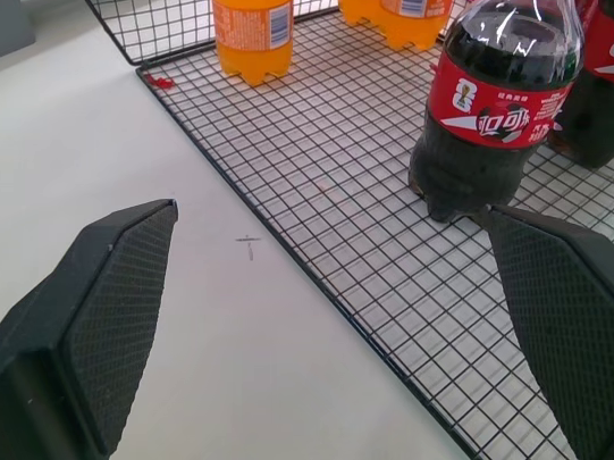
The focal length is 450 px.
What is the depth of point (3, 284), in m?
0.231
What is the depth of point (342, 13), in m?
0.465
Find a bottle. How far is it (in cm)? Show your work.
Pixel: (511, 59)
Opposite edges: (448, 34), (566, 92)
Apparent size = √((566 − 448)² + (92 − 34)²) = 131 px
Real size ≈ 5.9 cm
Distance from the camera = focal length × real size ÷ apparent size = 450 × 5.9 ÷ 131 = 20.3 cm
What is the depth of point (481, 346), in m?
0.213
